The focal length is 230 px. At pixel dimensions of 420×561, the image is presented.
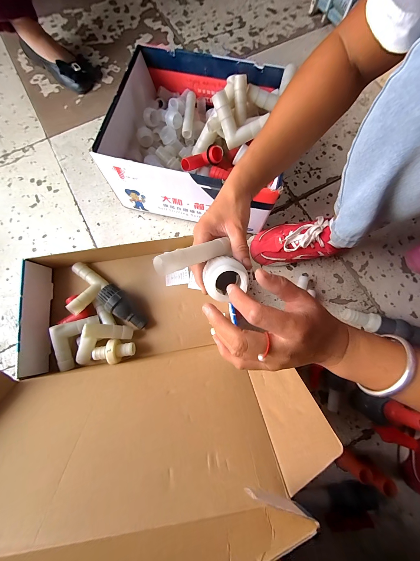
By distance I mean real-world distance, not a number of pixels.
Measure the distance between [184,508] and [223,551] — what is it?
61 millimetres

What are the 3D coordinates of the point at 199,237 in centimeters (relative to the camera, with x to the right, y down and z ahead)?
(-1.3, -5.4, 28.6)

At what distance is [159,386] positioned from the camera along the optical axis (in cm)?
35.6

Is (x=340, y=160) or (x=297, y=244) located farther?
(x=340, y=160)

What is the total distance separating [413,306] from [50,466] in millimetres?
723

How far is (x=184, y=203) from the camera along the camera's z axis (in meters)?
0.48

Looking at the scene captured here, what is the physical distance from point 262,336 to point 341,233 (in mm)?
220

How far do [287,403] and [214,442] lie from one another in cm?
10.3

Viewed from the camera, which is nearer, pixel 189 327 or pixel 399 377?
pixel 399 377

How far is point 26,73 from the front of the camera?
0.71 metres

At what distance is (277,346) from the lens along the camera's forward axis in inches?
7.89

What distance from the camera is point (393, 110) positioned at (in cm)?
18.9

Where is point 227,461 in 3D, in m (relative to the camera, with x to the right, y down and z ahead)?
(0.019, 0.195, 0.244)

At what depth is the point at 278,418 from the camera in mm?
283

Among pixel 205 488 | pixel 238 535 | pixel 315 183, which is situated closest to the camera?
pixel 238 535

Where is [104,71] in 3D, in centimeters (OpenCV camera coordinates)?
(-32.4, -64.2, 69.9)

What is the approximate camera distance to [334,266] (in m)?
0.55

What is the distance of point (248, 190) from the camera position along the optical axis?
29.9 cm

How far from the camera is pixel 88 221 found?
0.57 meters

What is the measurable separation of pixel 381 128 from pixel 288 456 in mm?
335

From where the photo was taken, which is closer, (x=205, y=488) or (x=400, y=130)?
(x=400, y=130)

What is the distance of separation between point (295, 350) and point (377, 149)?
0.685 feet

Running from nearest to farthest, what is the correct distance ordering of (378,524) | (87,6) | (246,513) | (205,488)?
(246,513)
(205,488)
(378,524)
(87,6)
